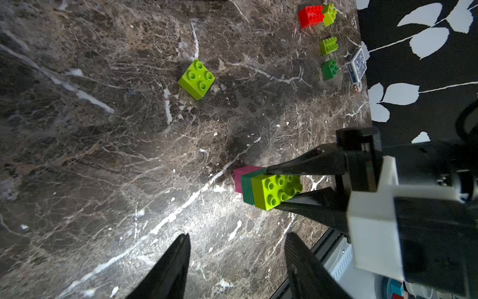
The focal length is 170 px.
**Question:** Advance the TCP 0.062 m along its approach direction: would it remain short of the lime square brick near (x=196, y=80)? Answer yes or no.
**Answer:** yes

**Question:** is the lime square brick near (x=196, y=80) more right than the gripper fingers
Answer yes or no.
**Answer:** no

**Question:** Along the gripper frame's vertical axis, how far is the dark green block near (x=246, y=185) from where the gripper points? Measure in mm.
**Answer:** 40 mm down

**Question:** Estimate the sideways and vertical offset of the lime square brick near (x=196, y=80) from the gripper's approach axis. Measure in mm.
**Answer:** 45 mm to the left, 62 mm up

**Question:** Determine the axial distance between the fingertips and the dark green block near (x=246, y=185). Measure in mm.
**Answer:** roughly 93 mm

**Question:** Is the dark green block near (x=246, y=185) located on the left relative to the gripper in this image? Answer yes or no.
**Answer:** no

